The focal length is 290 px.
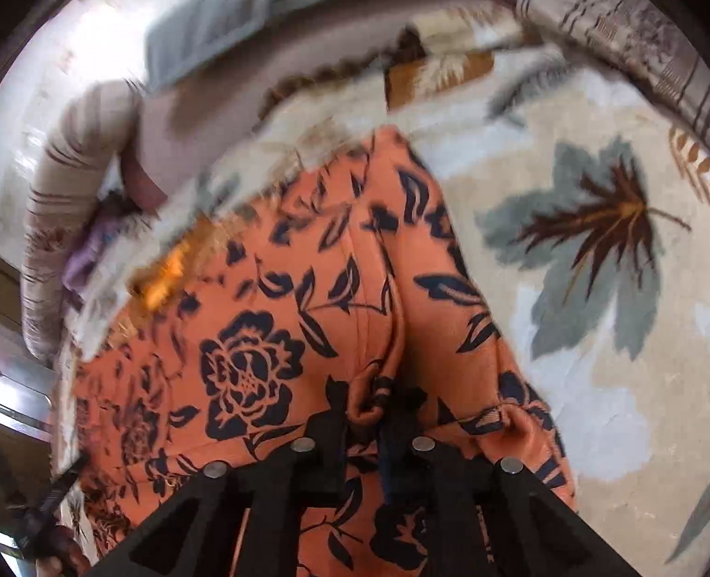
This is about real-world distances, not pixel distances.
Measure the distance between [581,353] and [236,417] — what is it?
0.544 feet

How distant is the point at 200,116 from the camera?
12.52 inches

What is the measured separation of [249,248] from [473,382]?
0.152 m

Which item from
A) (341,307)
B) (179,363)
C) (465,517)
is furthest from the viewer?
(179,363)

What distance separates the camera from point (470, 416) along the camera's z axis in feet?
0.287

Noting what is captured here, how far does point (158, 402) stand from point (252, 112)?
0.367 metres

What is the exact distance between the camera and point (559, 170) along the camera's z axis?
13.2 cm

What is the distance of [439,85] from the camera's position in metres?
0.236

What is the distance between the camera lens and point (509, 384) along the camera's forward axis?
0.087 m

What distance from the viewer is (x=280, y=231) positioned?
0.565 feet

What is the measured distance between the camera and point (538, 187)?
0.133 metres

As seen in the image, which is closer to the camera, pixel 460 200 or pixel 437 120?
pixel 460 200

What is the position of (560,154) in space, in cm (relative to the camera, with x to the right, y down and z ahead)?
(13.2, -9.1, 13.5)

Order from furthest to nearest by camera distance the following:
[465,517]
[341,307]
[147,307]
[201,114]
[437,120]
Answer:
[201,114] → [147,307] → [437,120] → [341,307] → [465,517]

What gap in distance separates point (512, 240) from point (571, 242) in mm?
33

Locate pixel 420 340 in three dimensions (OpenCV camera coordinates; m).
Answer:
(0.026, 0.020, 0.109)

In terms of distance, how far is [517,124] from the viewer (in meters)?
0.160

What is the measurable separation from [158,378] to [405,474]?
18.4 cm

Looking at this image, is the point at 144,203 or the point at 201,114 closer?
the point at 201,114

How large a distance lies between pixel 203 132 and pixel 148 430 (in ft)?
1.274

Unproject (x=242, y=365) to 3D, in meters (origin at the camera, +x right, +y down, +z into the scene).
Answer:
(-0.059, 0.039, 0.137)

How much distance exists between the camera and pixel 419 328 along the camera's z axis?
112 millimetres

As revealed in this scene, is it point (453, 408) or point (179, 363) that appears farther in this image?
point (179, 363)
